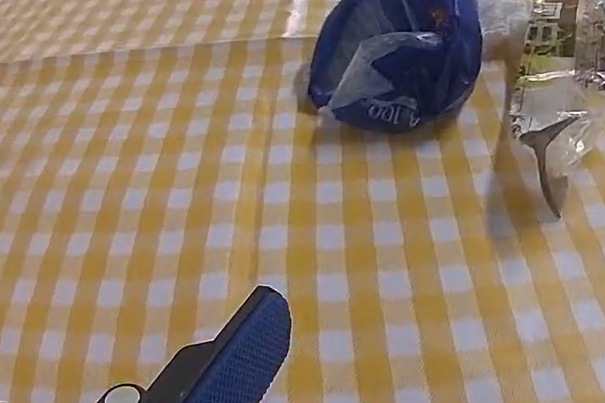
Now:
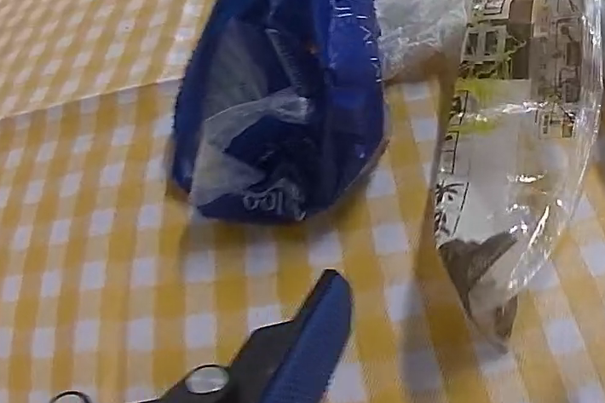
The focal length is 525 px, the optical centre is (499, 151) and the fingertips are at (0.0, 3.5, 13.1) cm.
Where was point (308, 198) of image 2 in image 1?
[421, 110]
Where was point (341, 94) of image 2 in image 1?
[461, 34]
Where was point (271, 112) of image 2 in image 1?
[410, 42]
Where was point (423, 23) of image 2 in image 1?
[497, 18]
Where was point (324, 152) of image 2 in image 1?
[440, 77]
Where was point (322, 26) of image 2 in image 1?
out of view
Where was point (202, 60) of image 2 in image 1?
[341, 16]
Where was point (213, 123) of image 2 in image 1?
[365, 46]
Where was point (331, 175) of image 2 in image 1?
[443, 93]
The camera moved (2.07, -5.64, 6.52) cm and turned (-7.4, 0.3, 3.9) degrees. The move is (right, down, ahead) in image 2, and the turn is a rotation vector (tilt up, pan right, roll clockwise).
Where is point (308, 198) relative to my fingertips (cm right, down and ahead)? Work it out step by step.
Match in image 1: (421, 110)
Lens distortion: small
With the camera's turn undone = (421, 110) rotated by (7.4, -0.3, -3.9) degrees = (412, 46)
Disparity in y = 46 - 198 = -152 px
Pixels from centre = 46 - 151 = -105 px
Depth = (focal length * move down - pixels from centre * move ahead) / disparity = (525 * (-5.64) - (-105) * 6.52) / (-152) = (-2961 - (-684.6)) / (-152) = -2276.4 / (-152) = 15.0 cm
Right of the camera ~ -5.8 cm
Down from the camera ~ 1.4 cm
Offset = (right, down, depth) - fingertips = (-5.8, 1.4, 15.0) - (0.0, 3.5, 13.1) = (-5.8, -2.1, 1.9) cm
Is that point where the fingertips would close? no
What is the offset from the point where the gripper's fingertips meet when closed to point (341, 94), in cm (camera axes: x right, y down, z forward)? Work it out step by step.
Match in image 1: (461, 34)
Lens distortion: small
With the camera's turn undone = (461, 34) rotated by (7.4, -0.3, -3.9) degrees = (446, -37)
Disparity in y = -37 - 94 = -131 px
Pixels from centre = -37 - 151 = -188 px
Depth = (focal length * move down - pixels from centre * move ahead) / disparity = (525 * (-5.64) - (-188) * 6.52) / (-131) = (-2961 - (-1225.76)) / (-131) = -1735.24 / (-131) = 13.2 cm
Right of the camera = (x - centre x) * depth / focal length = (341 - 499) * 13.2 / 525 = -4.0 cm
Down from the camera = (y - centre y) * depth / focal length = (94 - 151) * 13.2 / 525 = -1.4 cm
Offset = (right, down, depth) - fingertips = (-4.0, -1.4, 13.2) - (0.0, 3.5, 13.1) = (-4.0, -4.9, 0.1) cm
Is that point where the fingertips would close? no
